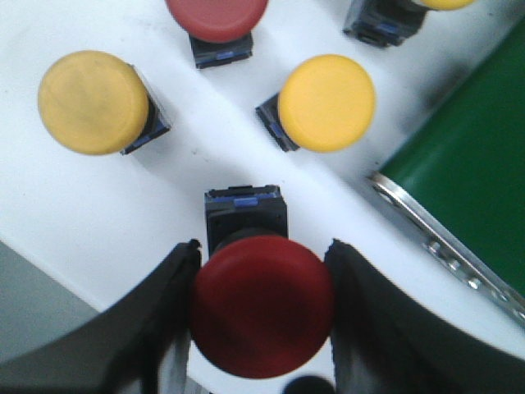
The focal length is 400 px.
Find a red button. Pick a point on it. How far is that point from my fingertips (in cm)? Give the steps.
Where the fingertips would meet: pixel (261, 295), depth ≈ 11.6 cm
Red button: pixel (261, 318), depth ≈ 10.3 cm
Ahead = object depth - fingertip depth = 10.3 - 11.6 = -1.3 cm
Right of the fingertips ≈ 0.0 cm
Down from the fingertips ≈ 0.2 cm
Straight-line distance = √(ahead² + right² + down²) = √((-1.3)² + 0.0² + 0.2²) = 1.3 cm
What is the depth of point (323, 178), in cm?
24.0
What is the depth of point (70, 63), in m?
0.14
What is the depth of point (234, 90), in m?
0.23
